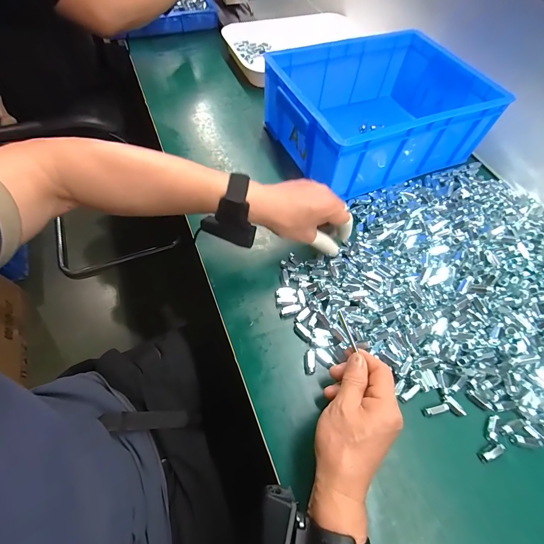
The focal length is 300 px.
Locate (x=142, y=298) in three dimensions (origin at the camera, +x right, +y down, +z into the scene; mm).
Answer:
(-540, 112, 1244)

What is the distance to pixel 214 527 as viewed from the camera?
0.430 m

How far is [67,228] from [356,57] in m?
1.215

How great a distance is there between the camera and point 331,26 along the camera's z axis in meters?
0.796

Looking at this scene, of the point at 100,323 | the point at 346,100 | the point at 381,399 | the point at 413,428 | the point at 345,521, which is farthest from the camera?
the point at 100,323

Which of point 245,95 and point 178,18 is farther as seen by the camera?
point 178,18

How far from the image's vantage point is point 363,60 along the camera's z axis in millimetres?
583

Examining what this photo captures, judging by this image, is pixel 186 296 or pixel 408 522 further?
pixel 186 296

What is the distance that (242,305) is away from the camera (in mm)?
410

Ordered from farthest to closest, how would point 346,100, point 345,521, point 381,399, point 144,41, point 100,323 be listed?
point 100,323 > point 144,41 > point 346,100 > point 381,399 > point 345,521

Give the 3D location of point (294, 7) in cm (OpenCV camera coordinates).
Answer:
(7.0, -80.3, 90.7)

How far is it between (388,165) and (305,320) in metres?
0.313

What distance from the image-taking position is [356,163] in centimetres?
45.0

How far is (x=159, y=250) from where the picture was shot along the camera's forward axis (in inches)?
51.26

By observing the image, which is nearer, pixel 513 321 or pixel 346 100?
pixel 513 321

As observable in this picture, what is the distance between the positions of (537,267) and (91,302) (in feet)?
4.486

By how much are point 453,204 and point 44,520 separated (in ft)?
1.999

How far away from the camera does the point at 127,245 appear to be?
128.6 cm

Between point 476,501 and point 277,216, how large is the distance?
381 mm

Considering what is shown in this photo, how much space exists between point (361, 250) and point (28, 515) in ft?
1.438

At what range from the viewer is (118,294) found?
1.246m

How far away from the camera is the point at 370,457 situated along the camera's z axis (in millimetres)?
263

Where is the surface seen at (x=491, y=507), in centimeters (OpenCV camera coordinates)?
(23.6, 25.4, 32.2)
